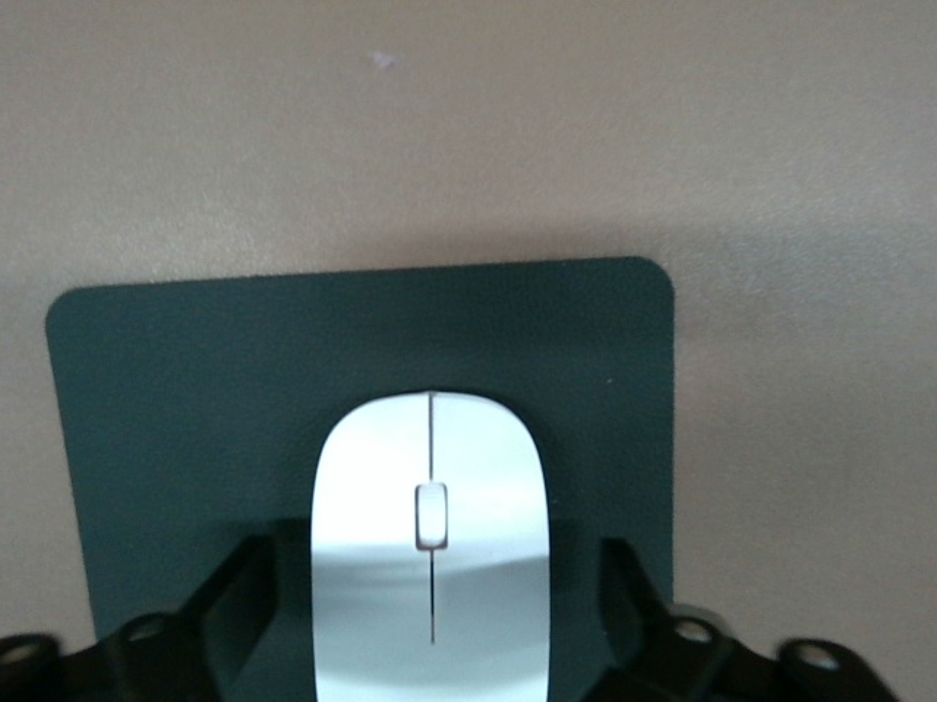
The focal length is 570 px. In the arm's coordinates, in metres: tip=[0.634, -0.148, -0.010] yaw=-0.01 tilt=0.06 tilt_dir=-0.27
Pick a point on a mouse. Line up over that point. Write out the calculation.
Mouse: at (428, 550)
Going straight down, the gripper lands at: (437, 571)
Gap right in the image ≈ -0.001 m
Gap up in the image ≈ 0.020 m
Image right, in the arm's axes = (cos(yaw), sin(yaw)) = (cos(-0.01), sin(-0.01)) = (1.000, -0.010)
Image up, in the arm's axes = (-sin(yaw), cos(yaw)) = (0.010, 1.000)
Move = gap right · image right + gap up · image up = -0.001 · (1.000, -0.010) + 0.020 · (0.010, 1.000) = (-0.001, 0.020) m
Target = tip + move = (0.634, -0.148) + (-0.001, 0.020) = (0.633, -0.128) m
Distance to move = √((-0.001)² + 0.020²) = 0.02002 m
Lined up before the move (within 0.02 m)? 0.02002 ≥ 0.02, so no
